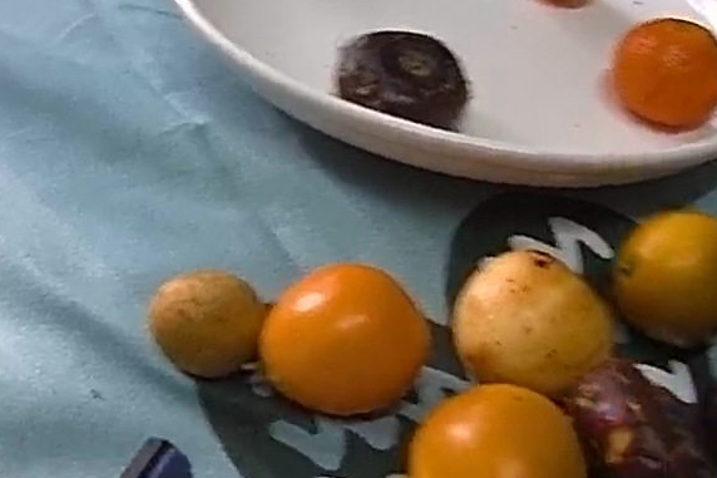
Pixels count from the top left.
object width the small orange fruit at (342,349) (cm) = 4
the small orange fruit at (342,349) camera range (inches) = 7
